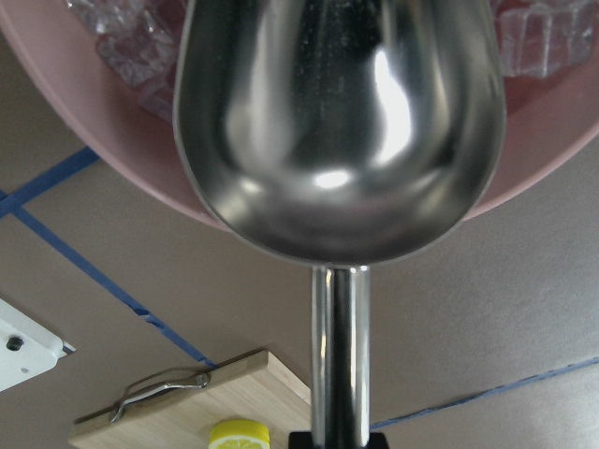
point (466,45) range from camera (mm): 129
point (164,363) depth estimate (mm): 383
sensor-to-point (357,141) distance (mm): 127
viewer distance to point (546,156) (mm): 152
